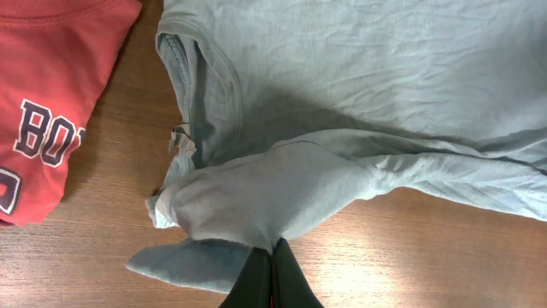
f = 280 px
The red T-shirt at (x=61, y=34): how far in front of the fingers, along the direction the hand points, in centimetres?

Around 16.6 cm to go.

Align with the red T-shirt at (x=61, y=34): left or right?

Looks like left.

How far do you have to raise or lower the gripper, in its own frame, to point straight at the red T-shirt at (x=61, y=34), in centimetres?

You'd move 6.2 cm up.

